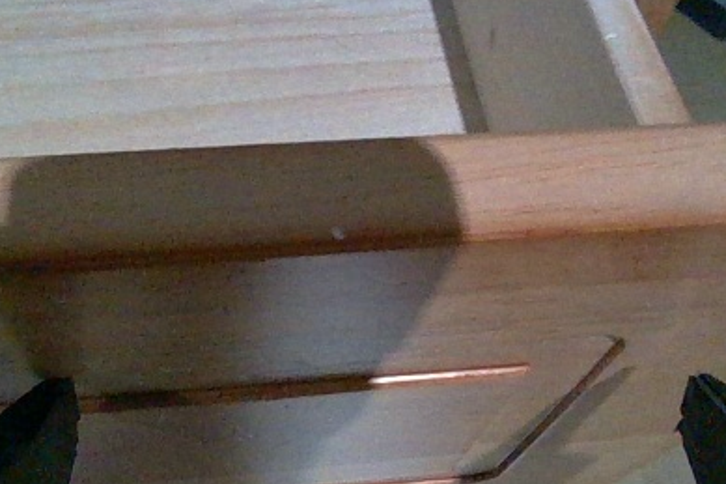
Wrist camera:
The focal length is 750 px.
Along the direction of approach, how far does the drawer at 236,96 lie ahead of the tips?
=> Around 141 mm.
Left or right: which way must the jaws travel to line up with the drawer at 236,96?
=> Left.
